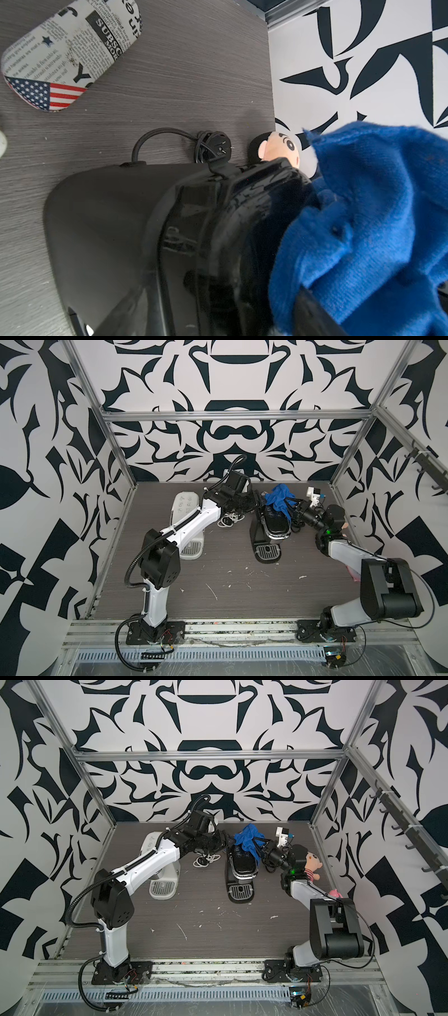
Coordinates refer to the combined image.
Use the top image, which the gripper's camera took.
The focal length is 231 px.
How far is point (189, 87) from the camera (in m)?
0.382
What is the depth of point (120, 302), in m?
0.076
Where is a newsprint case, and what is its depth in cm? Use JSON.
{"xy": [76, 46], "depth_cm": 22.6}
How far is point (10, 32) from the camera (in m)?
0.220
